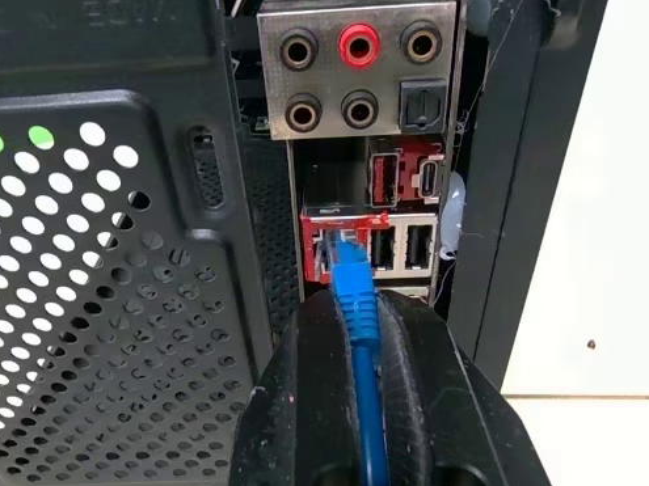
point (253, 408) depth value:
7 cm
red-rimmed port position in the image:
(319, 250)
